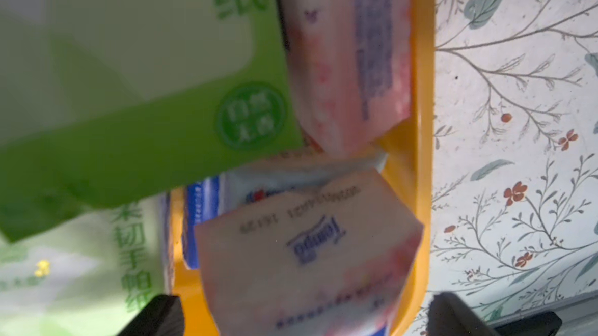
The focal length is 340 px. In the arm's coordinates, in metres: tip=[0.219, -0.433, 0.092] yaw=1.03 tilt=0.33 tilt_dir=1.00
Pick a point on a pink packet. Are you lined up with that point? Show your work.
Pink packet: pixel (308, 260)
Going straight down, the gripper lands at: (300, 311)
Offset right in the image: about 0.000 m
Offset up in the image: about 0.027 m
Image right, in the arm's axes = (cos(yaw), sin(yaw)) = (cos(1.03), sin(1.03)) = (0.515, 0.857)
Image up, in the arm's axes = (-sin(yaw), cos(yaw)) = (-0.857, 0.515)
Move = offset right * image right + offset up * image up = 0.000 * (0.515, 0.857) + 0.027 * (-0.857, 0.515) = (-0.023, 0.014) m
Goal = tip + move = (0.219, -0.433) + (-0.023, 0.014) = (0.196, -0.419) m
Distance to move = sqrt((-0.023)^2 + 0.014^2) = 0.027 m
Lined up (within 0.02 m)? 0.027 >= 0.02, so no
